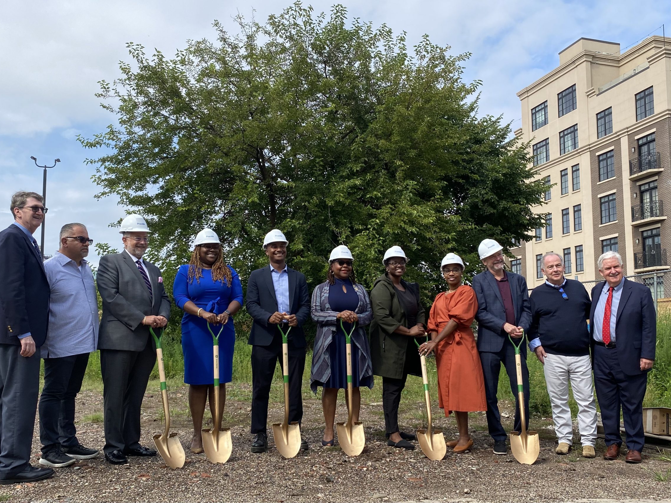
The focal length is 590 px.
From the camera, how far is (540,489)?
4703mm

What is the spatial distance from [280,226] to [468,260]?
5.79 metres

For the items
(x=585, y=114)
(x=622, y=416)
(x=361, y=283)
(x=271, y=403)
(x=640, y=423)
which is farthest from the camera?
(x=585, y=114)

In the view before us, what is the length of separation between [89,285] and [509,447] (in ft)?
14.8

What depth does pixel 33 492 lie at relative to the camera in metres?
4.39

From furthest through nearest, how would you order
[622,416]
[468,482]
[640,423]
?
[622,416], [640,423], [468,482]

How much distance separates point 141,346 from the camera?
536 cm

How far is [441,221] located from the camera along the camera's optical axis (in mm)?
17303

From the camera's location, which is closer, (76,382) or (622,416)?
(76,382)

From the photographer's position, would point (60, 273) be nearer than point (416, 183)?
Yes

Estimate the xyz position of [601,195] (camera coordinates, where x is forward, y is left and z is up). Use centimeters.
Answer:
(3652, -1617, 343)

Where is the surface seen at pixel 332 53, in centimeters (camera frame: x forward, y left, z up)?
(1897, 9, 633)

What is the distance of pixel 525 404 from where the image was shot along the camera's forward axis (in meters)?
5.86

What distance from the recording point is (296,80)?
17.3 m

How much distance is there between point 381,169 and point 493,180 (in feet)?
19.2

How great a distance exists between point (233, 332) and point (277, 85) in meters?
11.6

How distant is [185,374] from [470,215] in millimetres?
17682

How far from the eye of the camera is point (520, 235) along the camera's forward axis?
23.2 metres

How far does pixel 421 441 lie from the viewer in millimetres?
5652

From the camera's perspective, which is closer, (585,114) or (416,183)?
(416,183)

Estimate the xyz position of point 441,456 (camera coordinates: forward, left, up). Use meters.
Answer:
(5.59, -0.99, -1.92)

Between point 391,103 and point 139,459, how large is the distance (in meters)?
13.9

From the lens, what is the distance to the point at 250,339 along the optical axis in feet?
19.6
